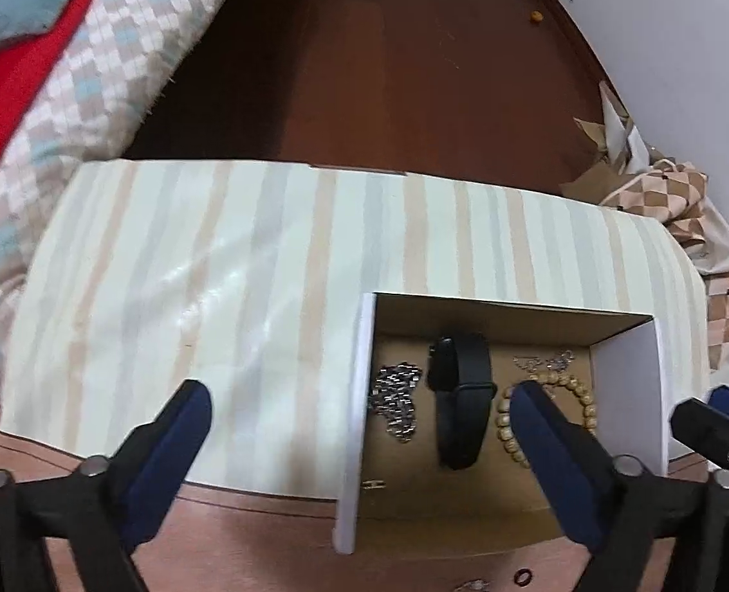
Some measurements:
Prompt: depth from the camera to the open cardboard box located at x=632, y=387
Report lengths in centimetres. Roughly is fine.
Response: 20 centimetres

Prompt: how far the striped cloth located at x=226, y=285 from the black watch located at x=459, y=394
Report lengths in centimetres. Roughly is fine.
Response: 16 centimetres

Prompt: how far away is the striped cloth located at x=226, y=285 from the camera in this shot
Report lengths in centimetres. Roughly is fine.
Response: 24 centimetres

